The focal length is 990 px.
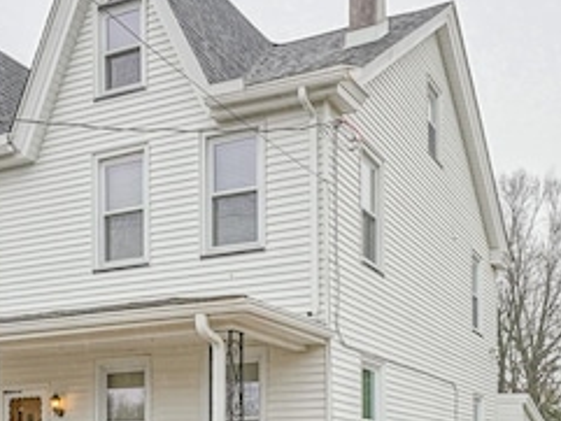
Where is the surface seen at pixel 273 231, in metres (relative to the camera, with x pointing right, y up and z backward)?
(-0.10, -0.28, -13.01)

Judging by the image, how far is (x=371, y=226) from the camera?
14.4 meters

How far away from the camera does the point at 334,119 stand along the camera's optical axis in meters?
13.2

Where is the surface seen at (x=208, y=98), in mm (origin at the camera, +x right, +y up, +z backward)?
(-982, 1488, -13372)

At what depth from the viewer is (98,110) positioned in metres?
14.6

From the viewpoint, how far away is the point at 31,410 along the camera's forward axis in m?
14.2

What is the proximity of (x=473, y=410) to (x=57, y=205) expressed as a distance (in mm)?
9912

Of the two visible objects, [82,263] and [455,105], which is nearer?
[82,263]

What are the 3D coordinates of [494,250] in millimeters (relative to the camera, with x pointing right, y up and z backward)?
(4796, -928, -23004)

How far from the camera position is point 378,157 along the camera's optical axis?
579 inches

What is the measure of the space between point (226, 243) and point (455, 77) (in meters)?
7.41

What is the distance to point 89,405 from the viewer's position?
13.6 metres

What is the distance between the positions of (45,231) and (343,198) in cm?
458

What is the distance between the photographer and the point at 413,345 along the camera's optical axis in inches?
632

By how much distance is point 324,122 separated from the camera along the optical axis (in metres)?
13.1

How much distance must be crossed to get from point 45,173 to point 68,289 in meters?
1.89

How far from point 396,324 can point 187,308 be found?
546cm

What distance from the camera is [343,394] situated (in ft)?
41.8

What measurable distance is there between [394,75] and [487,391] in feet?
27.8

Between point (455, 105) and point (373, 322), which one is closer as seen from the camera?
point (373, 322)

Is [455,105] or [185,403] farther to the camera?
[455,105]
